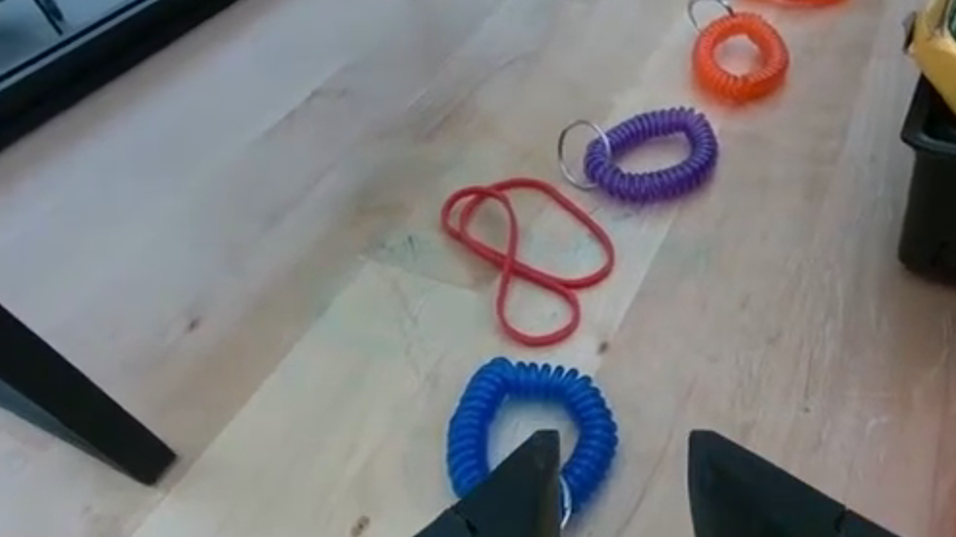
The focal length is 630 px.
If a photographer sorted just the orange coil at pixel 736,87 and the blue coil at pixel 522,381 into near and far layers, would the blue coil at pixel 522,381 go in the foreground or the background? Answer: the foreground
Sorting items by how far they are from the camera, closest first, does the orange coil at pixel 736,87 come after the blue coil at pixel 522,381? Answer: yes
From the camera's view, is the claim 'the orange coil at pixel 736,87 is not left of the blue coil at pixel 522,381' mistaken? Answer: no
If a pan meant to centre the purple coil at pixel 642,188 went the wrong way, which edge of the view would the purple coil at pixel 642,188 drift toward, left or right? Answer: right
